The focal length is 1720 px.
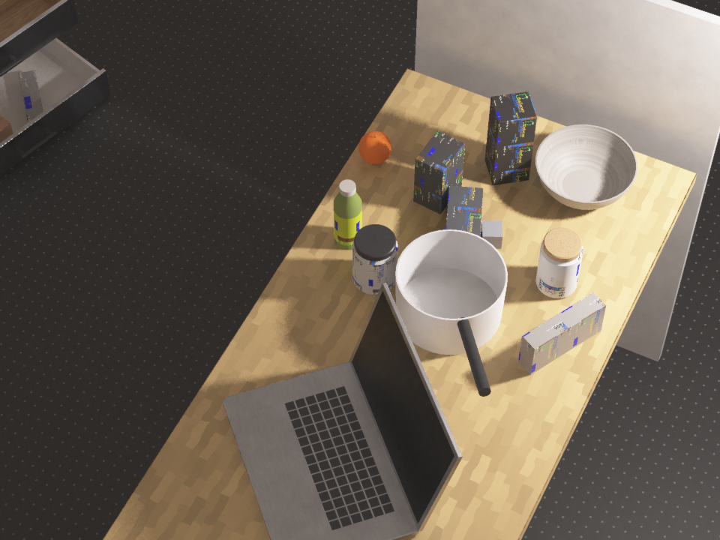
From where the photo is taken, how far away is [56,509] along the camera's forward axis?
12.333ft

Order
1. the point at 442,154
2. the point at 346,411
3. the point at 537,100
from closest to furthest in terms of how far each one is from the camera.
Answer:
the point at 346,411
the point at 442,154
the point at 537,100

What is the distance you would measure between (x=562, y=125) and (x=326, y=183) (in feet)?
3.306

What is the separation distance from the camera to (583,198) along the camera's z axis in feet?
10.859

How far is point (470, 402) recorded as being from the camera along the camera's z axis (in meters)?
3.042

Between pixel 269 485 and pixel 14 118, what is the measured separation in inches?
71.75

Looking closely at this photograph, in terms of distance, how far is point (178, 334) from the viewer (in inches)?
158.73

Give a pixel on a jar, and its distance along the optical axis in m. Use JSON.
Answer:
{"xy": [559, 262], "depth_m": 3.087}

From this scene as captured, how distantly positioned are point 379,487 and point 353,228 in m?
0.522

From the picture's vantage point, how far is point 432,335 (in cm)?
305.9

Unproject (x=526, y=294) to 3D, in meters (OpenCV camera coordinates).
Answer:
(0.309, 0.045, 3.181)

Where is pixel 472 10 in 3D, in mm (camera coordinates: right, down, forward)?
(223, -512, 3393)

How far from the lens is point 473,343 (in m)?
2.967

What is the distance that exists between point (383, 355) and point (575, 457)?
103.8 centimetres

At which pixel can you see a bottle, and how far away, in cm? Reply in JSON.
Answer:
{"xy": [346, 215], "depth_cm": 315.4}

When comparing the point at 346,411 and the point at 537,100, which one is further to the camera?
the point at 537,100

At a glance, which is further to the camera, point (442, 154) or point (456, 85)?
point (456, 85)

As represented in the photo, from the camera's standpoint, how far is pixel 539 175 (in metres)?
3.255

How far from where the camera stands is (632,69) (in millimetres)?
3311
